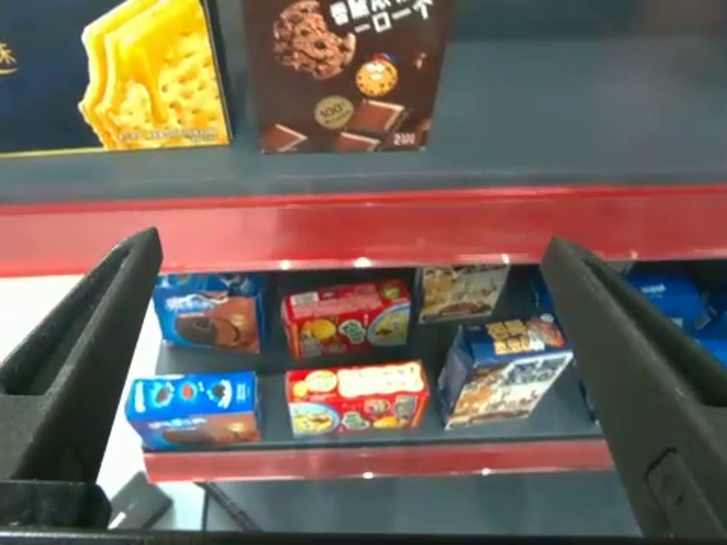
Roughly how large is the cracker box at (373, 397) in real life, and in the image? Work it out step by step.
Actual size: about 14.6 cm
Edges: (290, 404), (427, 393)
Apparent size = sqrt((427 - 290)^2 + (404 - 393)^2) = 137 px
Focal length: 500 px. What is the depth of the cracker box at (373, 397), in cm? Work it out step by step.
Depth = focal length * actual size / apparent size = 500 * 14.6 / 137 = 53.3 cm
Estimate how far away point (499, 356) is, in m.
0.470
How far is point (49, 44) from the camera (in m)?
0.227
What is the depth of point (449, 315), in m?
0.661
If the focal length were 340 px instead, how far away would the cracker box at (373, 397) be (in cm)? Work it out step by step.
Depth = focal length * actual size / apparent size = 340 * 14.6 / 137 = 36.2 cm
